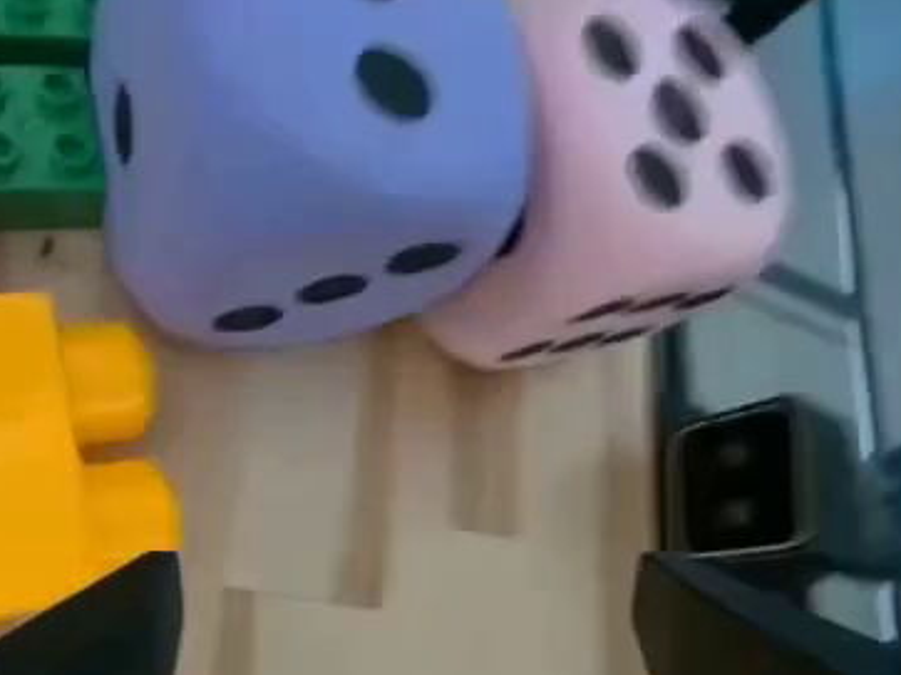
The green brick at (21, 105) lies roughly 15 centimeters from the fingertips.
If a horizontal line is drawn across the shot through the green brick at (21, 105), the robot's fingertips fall below it.
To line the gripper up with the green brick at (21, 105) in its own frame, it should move 9 centimeters to the left and 7 centimeters up.
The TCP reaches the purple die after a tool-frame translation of 2 centimeters to the left, 6 centimeters up and 6 centimeters forward.
